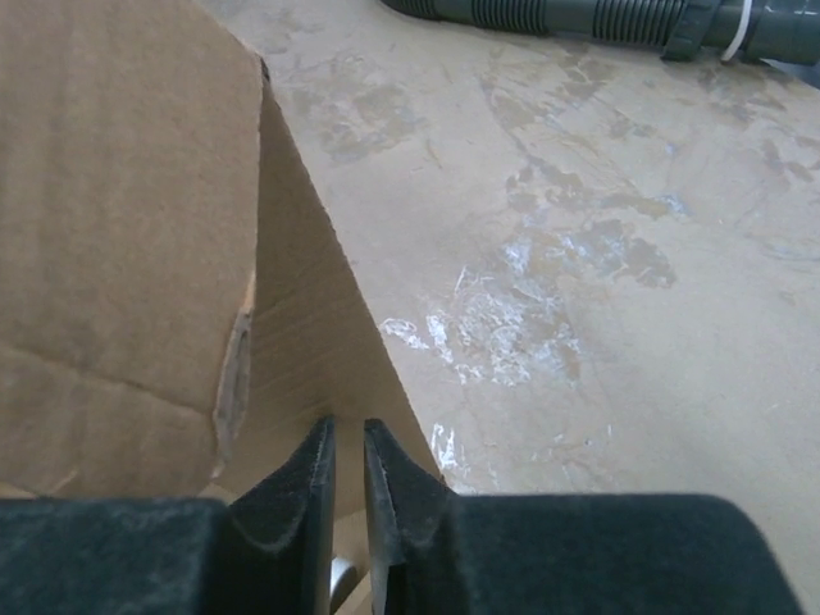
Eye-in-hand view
Question: Sharing only one half of the picture, left or right, which half would mostly show the dark ribbed hose at (x=801, y=31)?
Answer: right

Question: If I tell the robot to shift its gripper leftward in the camera frame, will that help it reach the dark ribbed hose at (x=801, y=31)?
Answer: no

